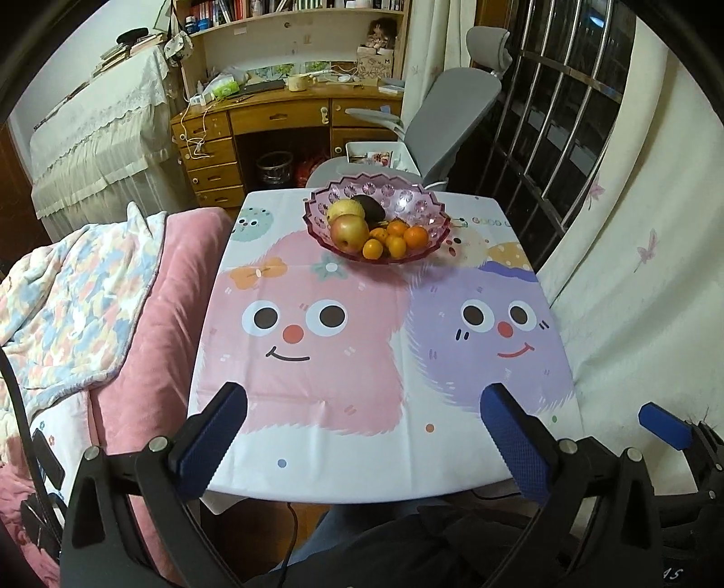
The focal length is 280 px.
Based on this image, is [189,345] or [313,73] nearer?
[189,345]

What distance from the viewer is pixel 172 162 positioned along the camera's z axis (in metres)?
1.15

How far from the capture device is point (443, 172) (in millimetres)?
792

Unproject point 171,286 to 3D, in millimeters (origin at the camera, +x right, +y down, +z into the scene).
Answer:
(-518, -55, 634)

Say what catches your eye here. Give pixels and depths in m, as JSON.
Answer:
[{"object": "pink blanket", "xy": [150, 317], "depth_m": 0.575}, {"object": "dark avocado", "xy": [369, 208], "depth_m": 0.535}, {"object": "tablecloth", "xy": [317, 362], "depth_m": 0.413}, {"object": "apple", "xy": [349, 233], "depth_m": 0.435}, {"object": "pink scalloped bowl", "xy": [426, 199], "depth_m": 0.548}, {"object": "yellow fruit", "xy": [345, 209], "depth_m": 0.481}]

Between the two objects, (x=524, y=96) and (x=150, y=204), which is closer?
(x=524, y=96)

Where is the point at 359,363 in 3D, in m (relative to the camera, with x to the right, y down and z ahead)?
(-0.002, 0.086, 0.414)

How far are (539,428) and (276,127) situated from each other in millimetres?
1441

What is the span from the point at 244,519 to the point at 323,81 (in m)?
2.10

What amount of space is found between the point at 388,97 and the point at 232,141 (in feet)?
2.60

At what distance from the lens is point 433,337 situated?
44.2cm

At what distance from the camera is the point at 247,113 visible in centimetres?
100.3

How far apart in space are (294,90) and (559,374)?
147.3cm

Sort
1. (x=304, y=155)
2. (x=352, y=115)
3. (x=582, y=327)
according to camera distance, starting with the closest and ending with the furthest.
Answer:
(x=582, y=327)
(x=352, y=115)
(x=304, y=155)

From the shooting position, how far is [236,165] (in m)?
1.24

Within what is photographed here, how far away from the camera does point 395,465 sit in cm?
33.5

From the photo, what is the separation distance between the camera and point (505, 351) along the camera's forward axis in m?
0.43

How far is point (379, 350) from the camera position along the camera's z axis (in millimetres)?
427
